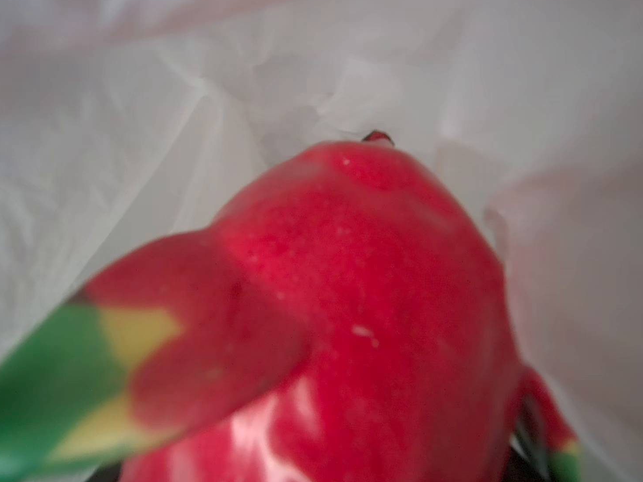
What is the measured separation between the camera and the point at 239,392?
0.058 metres

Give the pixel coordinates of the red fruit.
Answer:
[355,321]

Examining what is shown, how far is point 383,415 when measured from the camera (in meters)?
0.058

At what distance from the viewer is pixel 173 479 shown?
58 millimetres

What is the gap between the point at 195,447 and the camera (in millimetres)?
58
